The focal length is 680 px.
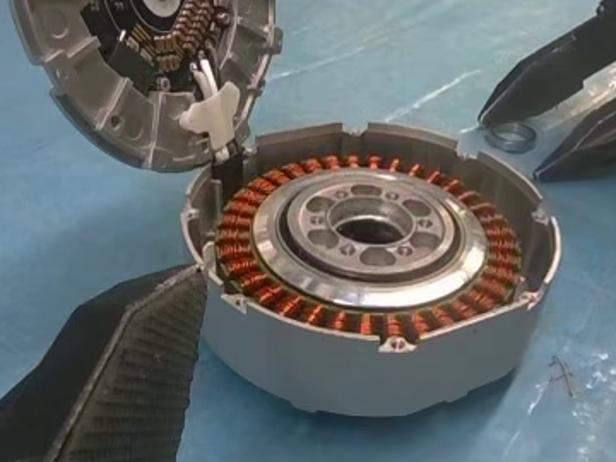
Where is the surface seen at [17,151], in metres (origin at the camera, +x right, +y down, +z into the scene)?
(-0.111, -0.030, 0.265)

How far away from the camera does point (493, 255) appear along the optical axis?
0.573 ft

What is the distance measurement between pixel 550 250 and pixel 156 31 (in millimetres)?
115

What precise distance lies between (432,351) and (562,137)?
17.9 centimetres

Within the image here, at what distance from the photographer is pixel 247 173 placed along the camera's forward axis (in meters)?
0.201

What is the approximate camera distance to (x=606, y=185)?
10.37 inches

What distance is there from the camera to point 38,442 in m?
0.063

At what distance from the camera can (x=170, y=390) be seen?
0.295 ft

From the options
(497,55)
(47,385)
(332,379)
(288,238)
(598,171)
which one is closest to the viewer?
(47,385)

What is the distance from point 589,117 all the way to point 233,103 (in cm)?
15.2

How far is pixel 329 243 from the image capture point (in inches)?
6.99

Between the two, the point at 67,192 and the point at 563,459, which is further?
the point at 67,192

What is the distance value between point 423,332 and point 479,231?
0.143 ft

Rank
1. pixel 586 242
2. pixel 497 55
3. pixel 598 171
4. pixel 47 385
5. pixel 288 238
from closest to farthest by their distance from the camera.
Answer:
pixel 47 385
pixel 288 238
pixel 586 242
pixel 598 171
pixel 497 55

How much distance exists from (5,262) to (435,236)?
130 millimetres

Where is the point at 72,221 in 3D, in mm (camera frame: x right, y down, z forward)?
(-78, -3, 229)

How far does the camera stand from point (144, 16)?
167mm

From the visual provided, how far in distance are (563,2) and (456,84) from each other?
0.182 m

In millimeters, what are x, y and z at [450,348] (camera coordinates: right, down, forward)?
(32, 26, 148)

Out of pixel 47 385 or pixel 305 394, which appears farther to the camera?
pixel 305 394

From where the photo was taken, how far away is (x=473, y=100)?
1.052 feet

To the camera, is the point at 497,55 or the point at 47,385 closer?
the point at 47,385

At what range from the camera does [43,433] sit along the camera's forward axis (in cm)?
6.4
